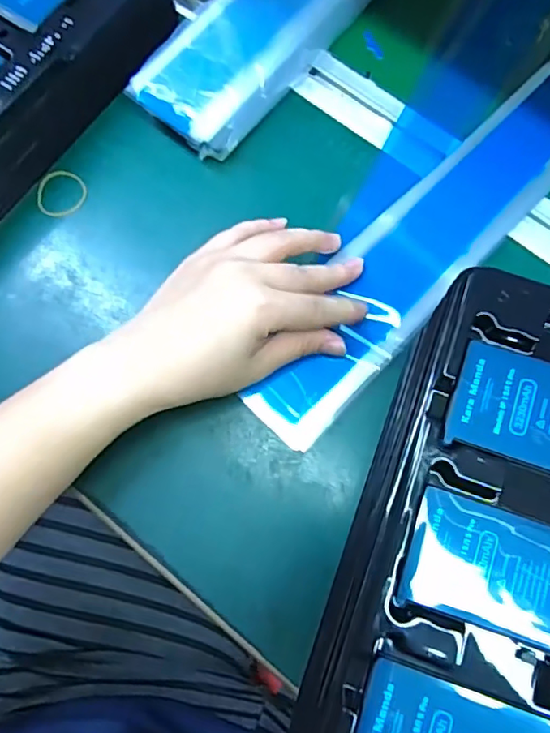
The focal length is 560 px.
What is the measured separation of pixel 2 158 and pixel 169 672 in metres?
0.371

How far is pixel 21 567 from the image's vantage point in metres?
0.433

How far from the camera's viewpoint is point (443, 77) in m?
0.400

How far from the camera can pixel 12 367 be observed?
1.202 feet

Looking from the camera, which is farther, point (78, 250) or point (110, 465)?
point (78, 250)

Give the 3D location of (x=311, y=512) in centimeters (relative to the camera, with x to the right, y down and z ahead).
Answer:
(2.2, 8.5, 32.8)

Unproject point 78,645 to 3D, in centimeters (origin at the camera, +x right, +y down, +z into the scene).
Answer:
(-14.3, 20.4, 42.2)

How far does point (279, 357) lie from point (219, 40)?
0.223 metres

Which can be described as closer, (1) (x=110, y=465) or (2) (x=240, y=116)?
(1) (x=110, y=465)

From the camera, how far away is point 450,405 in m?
0.222

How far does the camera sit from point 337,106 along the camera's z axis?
396 mm

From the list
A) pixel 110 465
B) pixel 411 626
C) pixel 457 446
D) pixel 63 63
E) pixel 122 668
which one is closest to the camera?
pixel 411 626

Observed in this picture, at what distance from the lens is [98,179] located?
0.390m

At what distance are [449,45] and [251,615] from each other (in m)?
0.410

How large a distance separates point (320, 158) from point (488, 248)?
13.0 centimetres

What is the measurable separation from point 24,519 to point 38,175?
22.4cm

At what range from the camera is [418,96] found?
396mm

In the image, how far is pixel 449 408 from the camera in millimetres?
223

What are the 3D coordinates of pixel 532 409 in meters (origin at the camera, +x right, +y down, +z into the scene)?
(0.103, 0.017, 0.219)

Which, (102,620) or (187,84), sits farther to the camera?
(102,620)

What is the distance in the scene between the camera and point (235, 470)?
13.31 inches

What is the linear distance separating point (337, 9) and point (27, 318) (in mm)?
298

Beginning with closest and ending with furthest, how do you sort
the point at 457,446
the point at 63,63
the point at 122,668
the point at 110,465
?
the point at 457,446, the point at 110,465, the point at 63,63, the point at 122,668
